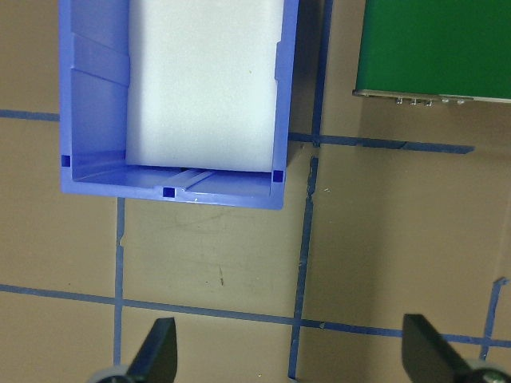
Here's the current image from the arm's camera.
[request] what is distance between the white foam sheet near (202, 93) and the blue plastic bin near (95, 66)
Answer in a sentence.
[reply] From the white foam sheet near (202, 93) to the blue plastic bin near (95, 66) it is 112 mm.
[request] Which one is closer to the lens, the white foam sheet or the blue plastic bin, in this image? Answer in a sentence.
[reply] Between the blue plastic bin and the white foam sheet, the nearer to the camera turns out to be the blue plastic bin.
